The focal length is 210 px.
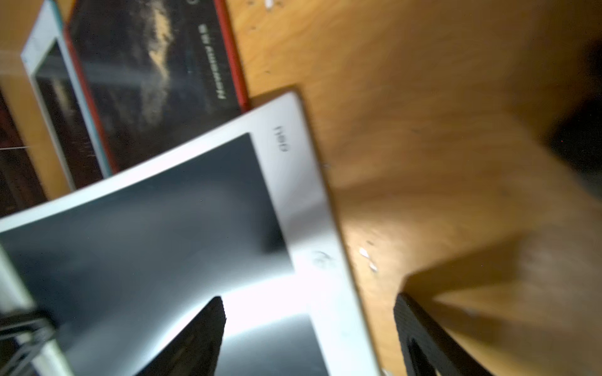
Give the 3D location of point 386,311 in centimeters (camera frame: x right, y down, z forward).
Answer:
(4.1, 5.5, 10.1)

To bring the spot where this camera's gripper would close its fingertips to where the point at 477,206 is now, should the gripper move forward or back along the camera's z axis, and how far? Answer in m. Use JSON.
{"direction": "back", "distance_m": 0.022}

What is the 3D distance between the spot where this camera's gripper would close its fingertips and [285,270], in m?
0.03

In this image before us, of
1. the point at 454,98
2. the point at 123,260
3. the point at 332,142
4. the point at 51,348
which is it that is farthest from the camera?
the point at 51,348

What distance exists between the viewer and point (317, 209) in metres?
0.10

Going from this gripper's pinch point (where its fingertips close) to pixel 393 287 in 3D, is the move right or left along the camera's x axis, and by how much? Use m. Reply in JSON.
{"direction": "right", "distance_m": 0.041}

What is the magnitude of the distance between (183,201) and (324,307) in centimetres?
10.2

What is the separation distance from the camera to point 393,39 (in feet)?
0.24

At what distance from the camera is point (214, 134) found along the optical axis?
0.12 metres

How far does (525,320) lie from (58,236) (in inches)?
11.51

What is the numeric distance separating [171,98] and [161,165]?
0.05 meters

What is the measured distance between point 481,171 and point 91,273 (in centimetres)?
26.2

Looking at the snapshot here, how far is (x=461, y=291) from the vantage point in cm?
8.2

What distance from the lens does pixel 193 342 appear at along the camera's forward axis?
7.4 centimetres

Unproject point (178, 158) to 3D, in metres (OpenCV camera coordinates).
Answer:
(-0.073, -0.016, 0.126)

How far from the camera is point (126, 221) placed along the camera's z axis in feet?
0.48

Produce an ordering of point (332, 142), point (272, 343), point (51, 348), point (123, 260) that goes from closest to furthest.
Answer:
point (332, 142) → point (272, 343) → point (123, 260) → point (51, 348)

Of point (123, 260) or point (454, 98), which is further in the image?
point (123, 260)

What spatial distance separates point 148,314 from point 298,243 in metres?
0.14

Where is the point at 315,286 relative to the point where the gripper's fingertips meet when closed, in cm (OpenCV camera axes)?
(0.7, -0.1, 1.7)

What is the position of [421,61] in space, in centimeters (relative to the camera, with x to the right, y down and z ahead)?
(4.1, -4.0, 7.1)

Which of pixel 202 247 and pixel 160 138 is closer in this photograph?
pixel 202 247

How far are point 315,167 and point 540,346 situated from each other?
0.10m

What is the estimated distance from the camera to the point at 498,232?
0.07 meters

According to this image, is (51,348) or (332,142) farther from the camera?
(51,348)

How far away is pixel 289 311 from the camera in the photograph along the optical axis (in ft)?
0.40

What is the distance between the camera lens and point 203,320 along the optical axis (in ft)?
0.27
